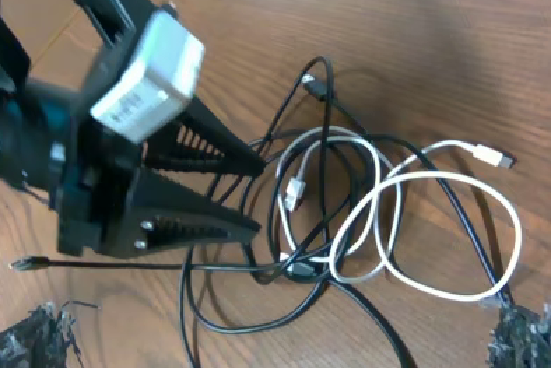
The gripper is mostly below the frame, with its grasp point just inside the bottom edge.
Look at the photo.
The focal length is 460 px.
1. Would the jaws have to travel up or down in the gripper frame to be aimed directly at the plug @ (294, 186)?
Down.
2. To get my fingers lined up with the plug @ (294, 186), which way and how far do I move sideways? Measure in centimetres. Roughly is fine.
Right by 2 centimetres.
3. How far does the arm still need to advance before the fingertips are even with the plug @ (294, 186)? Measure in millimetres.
265 millimetres.
